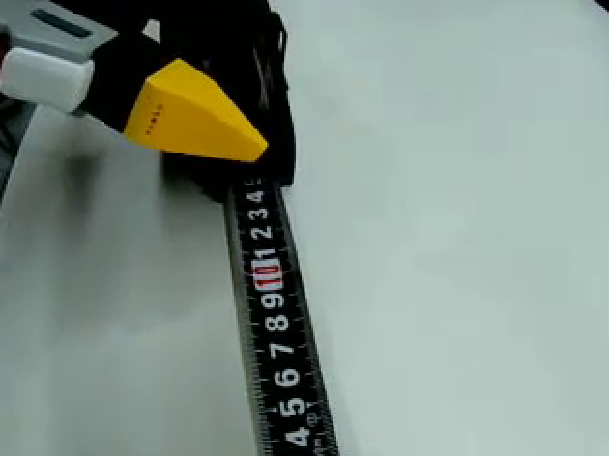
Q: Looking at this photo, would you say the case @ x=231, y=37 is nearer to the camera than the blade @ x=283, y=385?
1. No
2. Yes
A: 1.
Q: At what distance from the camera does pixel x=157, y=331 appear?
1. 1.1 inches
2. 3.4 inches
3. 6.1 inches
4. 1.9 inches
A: 3.
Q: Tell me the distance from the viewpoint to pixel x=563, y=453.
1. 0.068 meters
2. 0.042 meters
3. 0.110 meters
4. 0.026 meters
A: 3.
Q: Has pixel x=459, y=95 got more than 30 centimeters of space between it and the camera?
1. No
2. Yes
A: 1.
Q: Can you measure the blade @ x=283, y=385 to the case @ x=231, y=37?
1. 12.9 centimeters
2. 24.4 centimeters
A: 1.
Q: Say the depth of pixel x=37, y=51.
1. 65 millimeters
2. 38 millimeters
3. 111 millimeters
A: 3.
